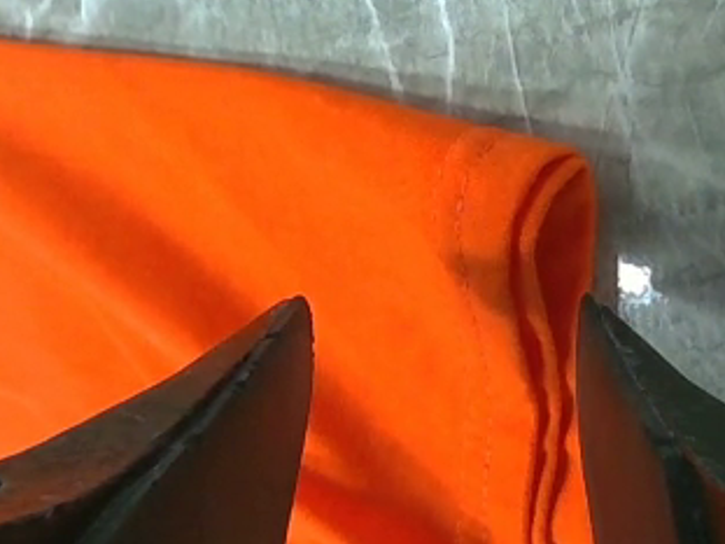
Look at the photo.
In this picture, how far from the camera is point (x=68, y=463)?
a) 0.088 m
b) 0.050 m
-> a
What distance is point (x=297, y=416) from the camera at?
a) 0.139 m
b) 0.044 m
c) 0.025 m
d) 0.078 m
-> a
From point (x=68, y=463), how far is point (x=532, y=185)?
a) 0.041 m
b) 0.085 m
-> b
